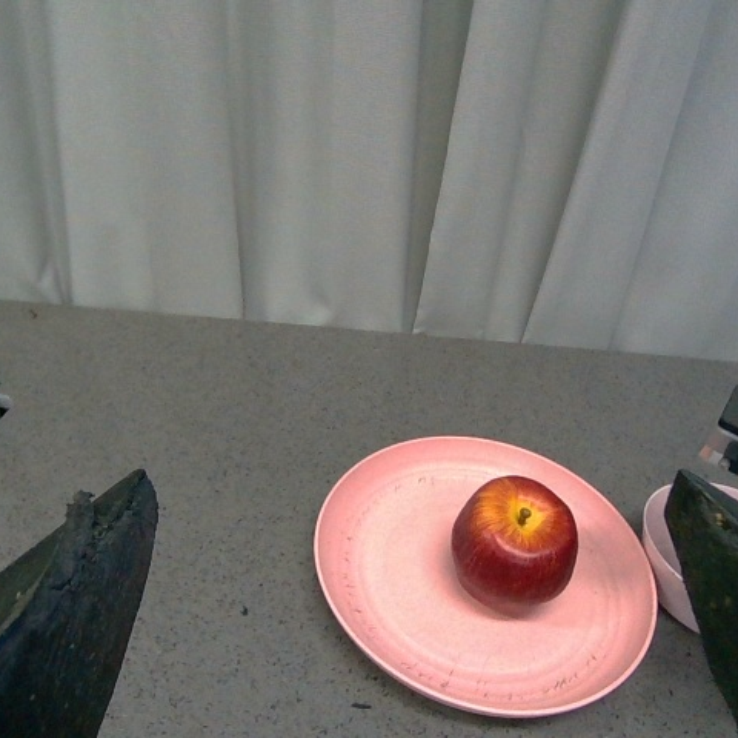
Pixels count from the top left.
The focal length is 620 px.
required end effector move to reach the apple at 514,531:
right: 0.091 metres; down: 0.198 metres; forward: 0.195 metres
